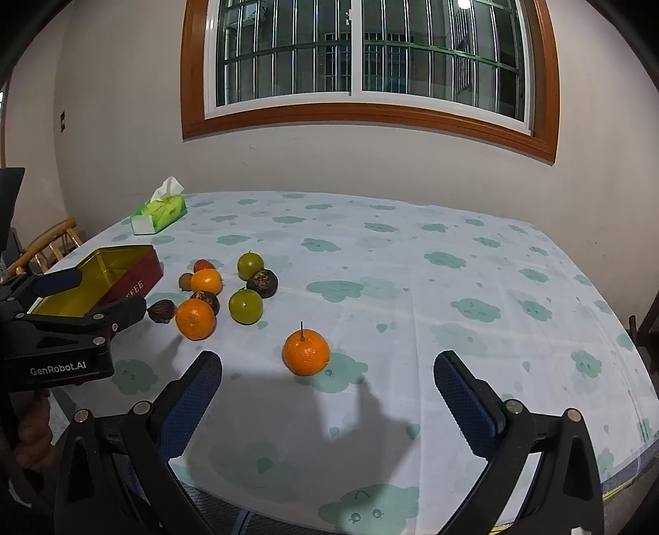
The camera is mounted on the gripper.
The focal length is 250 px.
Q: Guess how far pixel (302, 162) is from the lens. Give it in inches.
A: about 33.5 in
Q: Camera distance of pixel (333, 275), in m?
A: about 0.339 m
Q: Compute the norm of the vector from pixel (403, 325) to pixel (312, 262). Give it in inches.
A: about 6.5 in
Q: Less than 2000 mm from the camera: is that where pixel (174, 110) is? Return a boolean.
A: true
